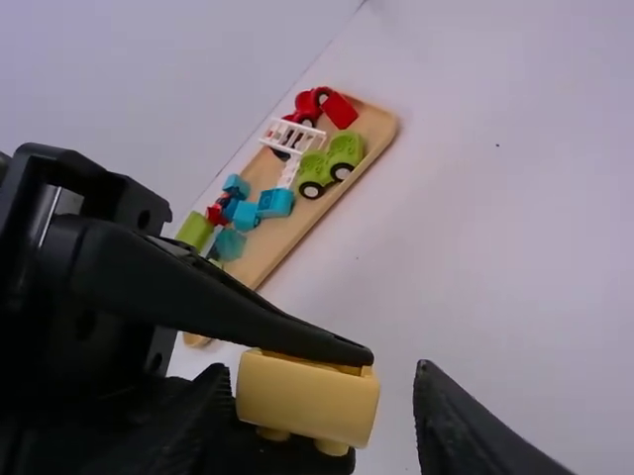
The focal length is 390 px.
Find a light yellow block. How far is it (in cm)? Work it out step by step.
Pixel: (327, 405)
Endpoints: (236, 392), (375, 415)
Apparent size = sqrt((375 - 236)**2 + (415 - 392)**2) = 141 px
Physical size ~ 3.4 cm
Depth = focal length * physical size / apparent size = 390 * 3.4 / 141 = 9.4 cm
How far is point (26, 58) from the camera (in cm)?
60.3
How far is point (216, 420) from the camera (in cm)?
8.7
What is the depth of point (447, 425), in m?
0.074
